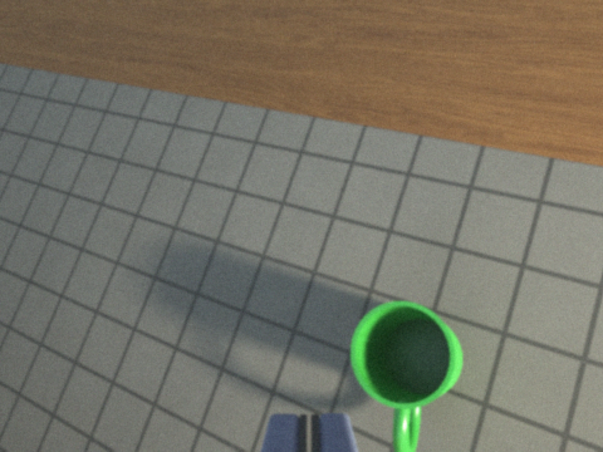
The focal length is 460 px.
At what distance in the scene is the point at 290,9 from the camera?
158.4cm

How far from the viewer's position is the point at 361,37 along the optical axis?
1.452 meters

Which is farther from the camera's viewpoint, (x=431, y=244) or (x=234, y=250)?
(x=234, y=250)

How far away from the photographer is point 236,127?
512 millimetres

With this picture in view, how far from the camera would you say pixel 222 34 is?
166.4 cm

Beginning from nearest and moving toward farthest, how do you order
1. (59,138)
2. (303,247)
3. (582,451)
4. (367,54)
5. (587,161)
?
(582,451) < (303,247) < (59,138) < (587,161) < (367,54)

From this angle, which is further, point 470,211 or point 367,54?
point 367,54

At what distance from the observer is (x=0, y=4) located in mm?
2222

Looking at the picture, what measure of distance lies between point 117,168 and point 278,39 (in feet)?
3.817

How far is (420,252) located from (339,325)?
9.6 centimetres

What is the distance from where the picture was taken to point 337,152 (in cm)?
45.9

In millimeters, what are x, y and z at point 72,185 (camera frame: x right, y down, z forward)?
(-281, -50, 578)

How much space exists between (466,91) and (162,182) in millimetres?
1024

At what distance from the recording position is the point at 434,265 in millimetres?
396

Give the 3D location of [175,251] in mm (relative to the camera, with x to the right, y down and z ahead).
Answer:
(-134, 27, 496)

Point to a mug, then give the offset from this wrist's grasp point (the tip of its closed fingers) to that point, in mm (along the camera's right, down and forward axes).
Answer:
(405, 363), offset (83, 60, 261)

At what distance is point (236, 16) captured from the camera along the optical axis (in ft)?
5.459

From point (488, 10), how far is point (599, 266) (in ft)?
3.965
